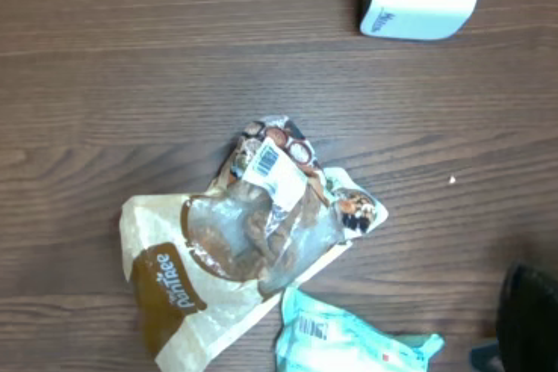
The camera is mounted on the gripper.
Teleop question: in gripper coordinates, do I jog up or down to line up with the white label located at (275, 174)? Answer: Down.
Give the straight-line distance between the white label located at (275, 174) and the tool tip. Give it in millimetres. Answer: About 293 millimetres.
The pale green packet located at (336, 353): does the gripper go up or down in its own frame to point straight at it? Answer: Down.
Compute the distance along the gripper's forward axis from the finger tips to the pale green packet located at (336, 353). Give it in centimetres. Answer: About 18.9 centimetres.
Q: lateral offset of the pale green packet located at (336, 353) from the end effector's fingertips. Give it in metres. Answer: Right 0.081 metres.
